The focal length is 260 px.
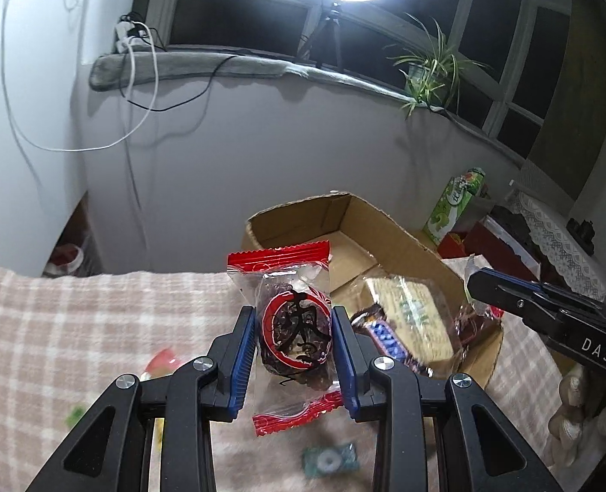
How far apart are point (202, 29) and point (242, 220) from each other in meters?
0.986

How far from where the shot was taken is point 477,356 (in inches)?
8.48

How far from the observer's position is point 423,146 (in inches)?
27.09

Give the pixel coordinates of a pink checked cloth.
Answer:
(63, 329)

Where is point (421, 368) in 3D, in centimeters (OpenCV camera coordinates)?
(9.1, 9.3, 17.1)

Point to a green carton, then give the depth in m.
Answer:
[455,205], 0.798 m

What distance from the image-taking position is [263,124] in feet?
1.761

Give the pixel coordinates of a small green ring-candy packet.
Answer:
(331, 460)

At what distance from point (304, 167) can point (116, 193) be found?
1.586ft

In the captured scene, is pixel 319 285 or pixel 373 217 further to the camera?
pixel 373 217

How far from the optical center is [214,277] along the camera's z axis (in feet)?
0.849

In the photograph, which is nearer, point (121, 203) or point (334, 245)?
point (334, 245)

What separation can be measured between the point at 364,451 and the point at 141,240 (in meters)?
0.713

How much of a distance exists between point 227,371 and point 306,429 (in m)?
0.145

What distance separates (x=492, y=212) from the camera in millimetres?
847

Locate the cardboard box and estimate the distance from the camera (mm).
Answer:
(389, 235), 312 mm

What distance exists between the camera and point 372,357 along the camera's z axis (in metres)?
0.081

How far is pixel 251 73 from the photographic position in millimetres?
447

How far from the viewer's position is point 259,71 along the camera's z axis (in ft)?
1.470

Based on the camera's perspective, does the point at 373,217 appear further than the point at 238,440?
Yes

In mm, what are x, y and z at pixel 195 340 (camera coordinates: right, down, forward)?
(-90, 80, 201)
